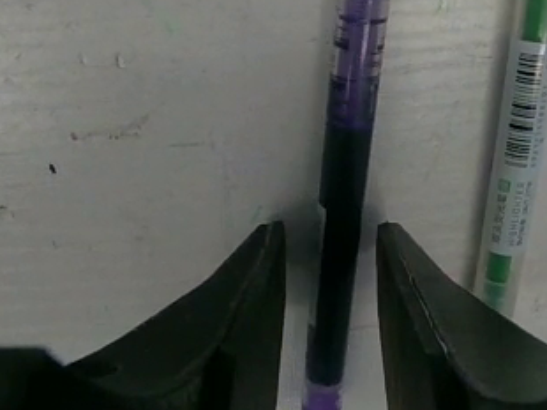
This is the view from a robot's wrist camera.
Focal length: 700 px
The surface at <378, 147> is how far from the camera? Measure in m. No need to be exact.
0.14 m
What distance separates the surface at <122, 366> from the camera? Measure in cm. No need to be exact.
8 cm
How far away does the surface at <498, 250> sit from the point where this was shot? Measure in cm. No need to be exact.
15 cm
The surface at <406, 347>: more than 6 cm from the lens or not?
yes
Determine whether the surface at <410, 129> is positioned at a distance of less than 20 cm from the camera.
yes
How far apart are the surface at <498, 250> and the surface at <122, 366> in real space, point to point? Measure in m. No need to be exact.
0.10 m
